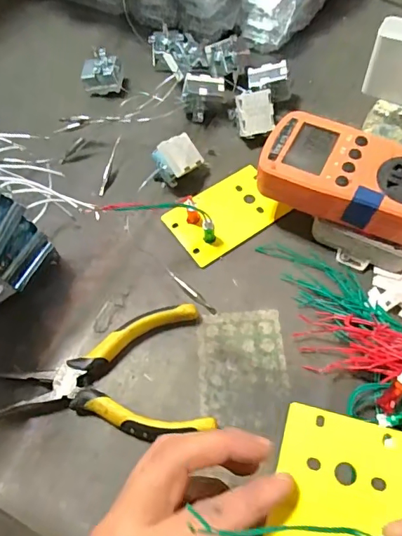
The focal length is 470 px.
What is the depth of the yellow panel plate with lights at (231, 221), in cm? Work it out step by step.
Edge pixels: (167, 228), (256, 170)
Actual size ≈ 8.7 cm
Apparent size = √((256 − 167)² + (228 − 170)²) = 106 px
Depth = focal length × actual size / apparent size = 470 × 8.7 / 106 = 38.6 cm
